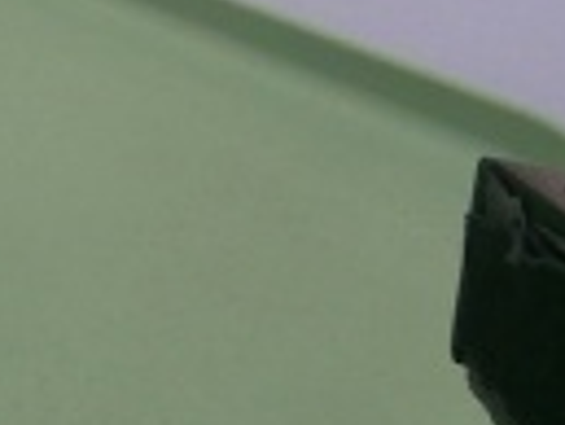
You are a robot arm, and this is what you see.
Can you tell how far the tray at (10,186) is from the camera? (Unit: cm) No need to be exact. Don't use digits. twenty-two centimetres
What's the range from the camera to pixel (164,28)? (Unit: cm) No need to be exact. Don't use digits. twenty-five centimetres
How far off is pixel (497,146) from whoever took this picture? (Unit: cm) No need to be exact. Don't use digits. twenty-three centimetres
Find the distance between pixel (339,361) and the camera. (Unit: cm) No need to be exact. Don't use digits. twenty centimetres
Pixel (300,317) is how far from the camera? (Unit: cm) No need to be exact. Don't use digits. twenty centimetres
